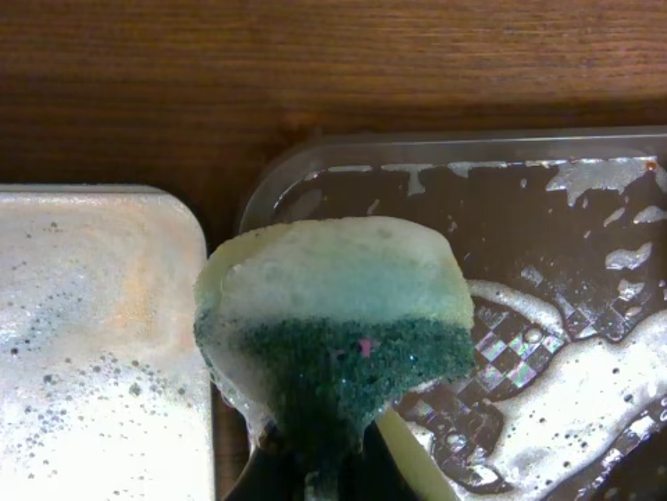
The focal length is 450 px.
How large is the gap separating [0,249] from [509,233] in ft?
0.776

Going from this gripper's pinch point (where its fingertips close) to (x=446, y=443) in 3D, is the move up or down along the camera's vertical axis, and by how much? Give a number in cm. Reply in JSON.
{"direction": "down", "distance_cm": 6.9}

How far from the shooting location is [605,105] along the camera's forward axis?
0.704 feet

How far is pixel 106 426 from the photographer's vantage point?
22.1cm

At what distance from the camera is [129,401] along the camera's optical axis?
8.61 inches

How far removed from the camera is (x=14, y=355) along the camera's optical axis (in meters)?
0.210

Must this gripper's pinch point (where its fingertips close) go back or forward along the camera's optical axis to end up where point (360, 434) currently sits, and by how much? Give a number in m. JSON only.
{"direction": "back", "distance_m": 0.024}

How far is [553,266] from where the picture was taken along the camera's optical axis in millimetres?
226

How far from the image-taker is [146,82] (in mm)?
196

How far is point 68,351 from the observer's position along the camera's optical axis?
0.211 m

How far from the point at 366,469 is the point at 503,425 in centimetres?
21.0

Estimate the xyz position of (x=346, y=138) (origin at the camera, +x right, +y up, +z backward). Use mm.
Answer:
(6, 49, -200)

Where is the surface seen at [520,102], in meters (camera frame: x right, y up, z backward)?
(0.087, 0.069, -0.211)

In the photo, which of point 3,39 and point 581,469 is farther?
point 581,469

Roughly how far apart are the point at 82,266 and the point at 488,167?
193 millimetres

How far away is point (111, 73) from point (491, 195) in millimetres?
180

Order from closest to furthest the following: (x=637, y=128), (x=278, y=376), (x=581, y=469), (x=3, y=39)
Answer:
1. (x=278, y=376)
2. (x=3, y=39)
3. (x=637, y=128)
4. (x=581, y=469)

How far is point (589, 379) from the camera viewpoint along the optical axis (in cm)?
24.1

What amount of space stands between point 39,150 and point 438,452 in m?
0.247

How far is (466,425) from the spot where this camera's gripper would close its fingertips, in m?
0.173

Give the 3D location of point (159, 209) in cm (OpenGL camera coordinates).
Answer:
(-7.8, 1.8, -20.1)

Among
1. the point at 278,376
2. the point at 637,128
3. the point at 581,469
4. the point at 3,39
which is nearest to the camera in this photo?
the point at 278,376

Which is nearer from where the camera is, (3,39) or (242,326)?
(242,326)

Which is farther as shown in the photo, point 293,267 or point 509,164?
point 509,164

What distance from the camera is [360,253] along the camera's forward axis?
7.9 centimetres

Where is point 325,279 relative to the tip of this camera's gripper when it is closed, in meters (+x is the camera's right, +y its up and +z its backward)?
(0.001, 0.029, 0.018)

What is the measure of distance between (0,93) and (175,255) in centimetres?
10.2
